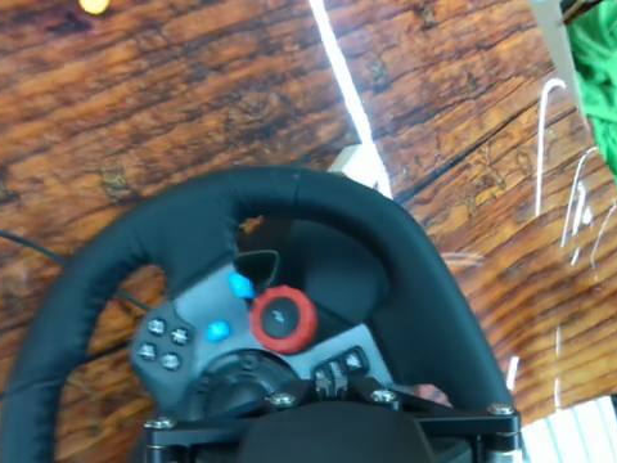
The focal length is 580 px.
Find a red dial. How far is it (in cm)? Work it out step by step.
Position in the image: (287, 340)
Opposite edges: (252, 309), (315, 330)
Size in the image = sqrt((315 - 252)^2 + (330 - 309)^2) = 66 px
True size ≈ 3.6 cm
Depth = focal length * true size / size in the image = 580 * 3.6 / 66 = 31.6 cm
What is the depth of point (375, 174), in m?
0.521
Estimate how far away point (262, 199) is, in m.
0.329
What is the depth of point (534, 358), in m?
0.616
